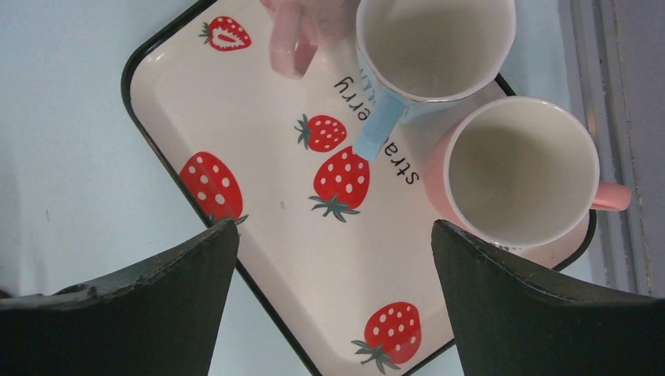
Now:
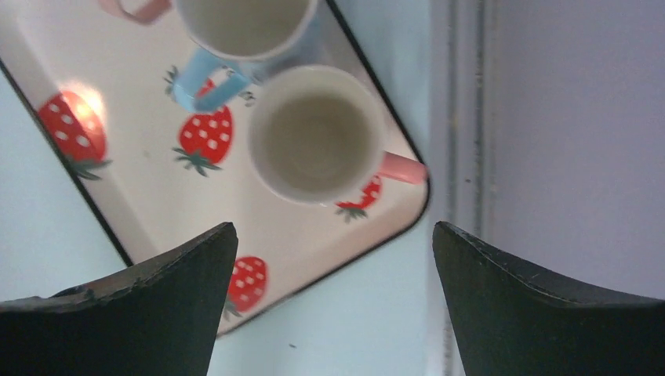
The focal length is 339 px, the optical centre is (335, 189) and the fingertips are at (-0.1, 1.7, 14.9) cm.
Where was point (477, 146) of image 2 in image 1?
[614, 158]
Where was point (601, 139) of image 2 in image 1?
out of view
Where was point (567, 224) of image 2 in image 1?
out of view
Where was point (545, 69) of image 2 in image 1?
out of view
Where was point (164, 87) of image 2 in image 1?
[297, 136]
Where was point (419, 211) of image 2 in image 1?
[577, 248]
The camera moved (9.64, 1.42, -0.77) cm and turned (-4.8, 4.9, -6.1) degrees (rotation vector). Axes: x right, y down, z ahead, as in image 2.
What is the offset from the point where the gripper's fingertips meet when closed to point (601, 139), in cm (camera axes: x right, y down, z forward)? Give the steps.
Same point in image 1: out of view, so can't triangulate
Depth by eye ≈ 22.1 cm
Right of the camera ≈ 17.7 cm
Down from the camera ≈ -3.3 cm
Offset = (right, down, depth) - fingertips = (17.7, -3.3, 22.1) - (-0.1, 1.7, 14.9) = (17.8, -5.0, 7.2) cm
Is that point where the fingertips would close? no
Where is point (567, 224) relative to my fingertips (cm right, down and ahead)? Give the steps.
Same point in image 1: out of view, so can't triangulate
Depth by eye ≈ 24.3 cm
Right of the camera ≈ 16.9 cm
Down from the camera ≈ 2.5 cm
Offset = (right, down, depth) - fingertips = (16.9, 2.5, 24.3) - (-0.1, 1.7, 14.9) = (17.0, 0.8, 9.4) cm
Is that point where the fingertips would close? no
